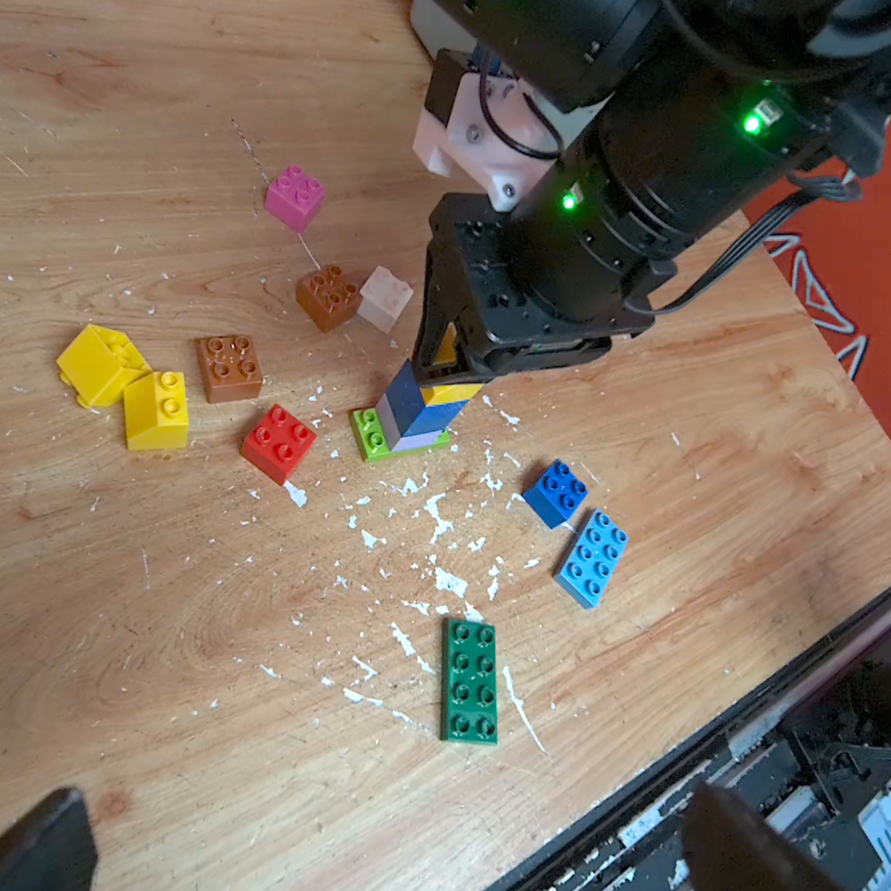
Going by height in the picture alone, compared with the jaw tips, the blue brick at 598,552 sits higher.
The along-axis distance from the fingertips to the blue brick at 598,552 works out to 28.8 cm.
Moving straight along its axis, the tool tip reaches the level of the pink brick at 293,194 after 40.9 cm.
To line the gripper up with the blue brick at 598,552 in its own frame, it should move 15.1 cm to the right and 14.7 cm down.
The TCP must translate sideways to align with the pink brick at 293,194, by 6.3 cm to the left.
